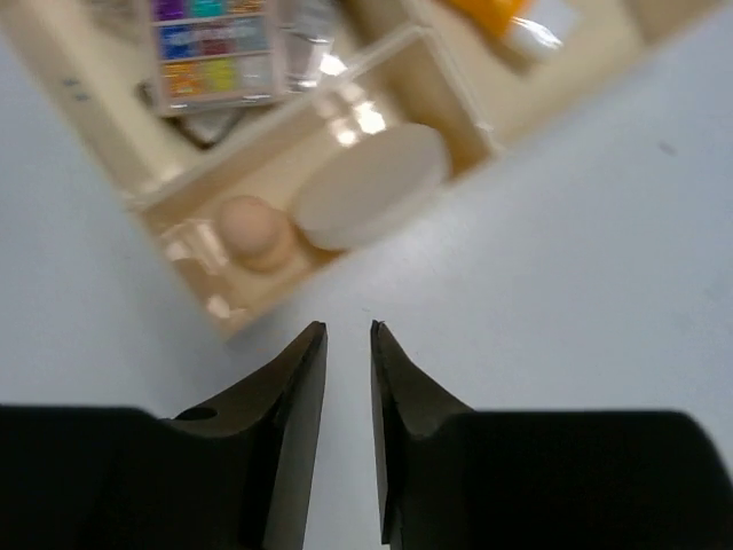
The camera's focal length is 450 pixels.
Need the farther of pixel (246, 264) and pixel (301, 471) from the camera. It would be pixel (246, 264).
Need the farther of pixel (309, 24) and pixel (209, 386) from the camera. It would be pixel (209, 386).
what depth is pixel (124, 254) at Approximately 275 millimetres.
